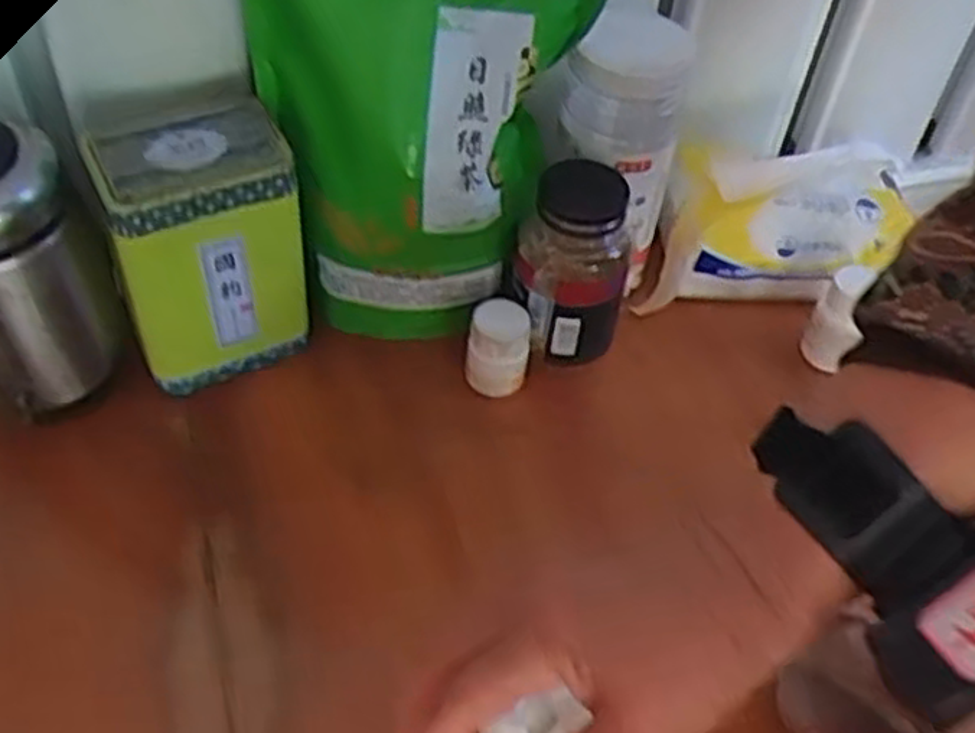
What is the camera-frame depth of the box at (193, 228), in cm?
52.8
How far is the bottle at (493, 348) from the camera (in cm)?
56.4
